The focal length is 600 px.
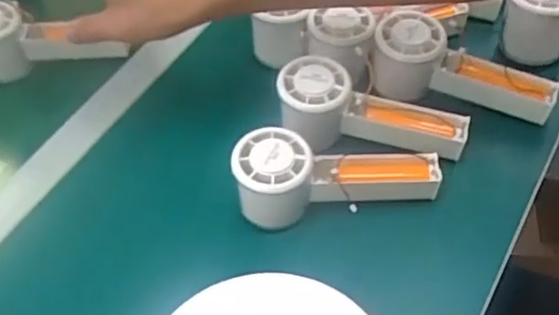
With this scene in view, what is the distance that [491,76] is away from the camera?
481mm

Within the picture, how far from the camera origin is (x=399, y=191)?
441mm

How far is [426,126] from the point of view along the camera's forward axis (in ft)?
1.534

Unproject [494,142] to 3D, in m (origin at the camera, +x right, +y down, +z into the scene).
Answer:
(0.175, -0.012, 0.484)

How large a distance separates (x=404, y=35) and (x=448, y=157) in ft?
0.349

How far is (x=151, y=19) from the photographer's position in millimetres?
427

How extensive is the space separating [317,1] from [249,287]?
0.672ft

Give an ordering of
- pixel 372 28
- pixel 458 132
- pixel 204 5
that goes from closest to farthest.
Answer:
pixel 204 5 < pixel 458 132 < pixel 372 28

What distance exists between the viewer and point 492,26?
0.557 meters

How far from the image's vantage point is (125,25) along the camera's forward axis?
433 millimetres

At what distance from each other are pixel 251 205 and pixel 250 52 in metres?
0.161

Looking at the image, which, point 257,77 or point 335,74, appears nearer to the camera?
point 335,74

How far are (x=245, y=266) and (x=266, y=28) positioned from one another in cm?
20.4

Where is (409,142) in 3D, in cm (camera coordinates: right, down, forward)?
(10.3, -1.2, 47.2)

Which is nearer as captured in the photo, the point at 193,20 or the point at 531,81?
the point at 193,20

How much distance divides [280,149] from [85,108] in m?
0.230

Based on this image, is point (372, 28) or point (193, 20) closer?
point (193, 20)

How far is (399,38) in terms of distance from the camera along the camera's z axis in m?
0.485

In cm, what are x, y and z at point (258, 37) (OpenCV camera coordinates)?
(-1.8, -10.5, 52.8)

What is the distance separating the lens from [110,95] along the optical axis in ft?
1.853

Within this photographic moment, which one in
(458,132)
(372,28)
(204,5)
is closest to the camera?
(204,5)

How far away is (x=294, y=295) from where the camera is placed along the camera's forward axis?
403 millimetres

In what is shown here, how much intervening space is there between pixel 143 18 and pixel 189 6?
0.120 ft
